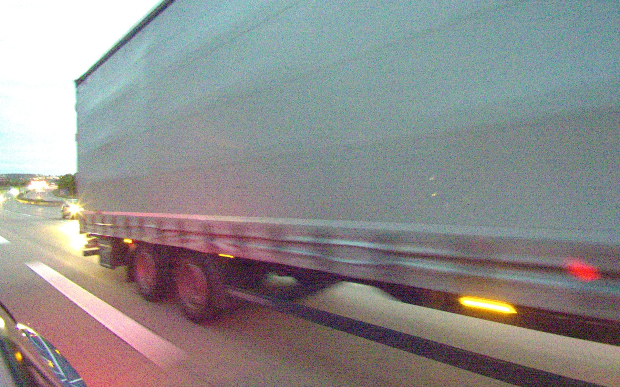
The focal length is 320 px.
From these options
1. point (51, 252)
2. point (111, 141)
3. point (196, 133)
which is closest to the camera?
point (196, 133)

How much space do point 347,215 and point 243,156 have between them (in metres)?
1.32

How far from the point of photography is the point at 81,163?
634 cm

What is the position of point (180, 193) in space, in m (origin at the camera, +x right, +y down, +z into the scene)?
(-1.48, 0.02, 3.83)

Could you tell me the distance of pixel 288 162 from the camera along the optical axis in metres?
2.67

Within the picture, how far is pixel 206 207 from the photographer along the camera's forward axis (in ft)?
11.6

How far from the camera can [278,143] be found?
2.73m

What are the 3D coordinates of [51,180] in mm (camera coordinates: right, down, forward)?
(-6520, -300, 8269)

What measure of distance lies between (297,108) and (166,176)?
90.9 inches

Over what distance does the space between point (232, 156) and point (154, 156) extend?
1718 millimetres

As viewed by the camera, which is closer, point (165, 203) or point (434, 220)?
point (434, 220)

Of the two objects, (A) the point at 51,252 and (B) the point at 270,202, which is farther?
(A) the point at 51,252

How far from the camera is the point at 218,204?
3234mm

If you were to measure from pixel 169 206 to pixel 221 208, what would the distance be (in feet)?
3.92

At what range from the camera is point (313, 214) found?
2373mm

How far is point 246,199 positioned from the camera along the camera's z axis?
303 centimetres

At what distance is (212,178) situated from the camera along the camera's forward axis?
348 cm

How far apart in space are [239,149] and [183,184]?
1.12m

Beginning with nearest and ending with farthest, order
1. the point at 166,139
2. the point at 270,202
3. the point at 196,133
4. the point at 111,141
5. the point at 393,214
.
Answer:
the point at 393,214 → the point at 270,202 → the point at 196,133 → the point at 166,139 → the point at 111,141

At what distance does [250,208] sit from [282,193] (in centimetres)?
42

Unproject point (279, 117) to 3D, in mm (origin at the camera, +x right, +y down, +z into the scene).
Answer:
(-217, -619, 2723)

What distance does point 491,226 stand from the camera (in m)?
1.64

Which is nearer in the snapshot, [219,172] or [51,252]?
[219,172]
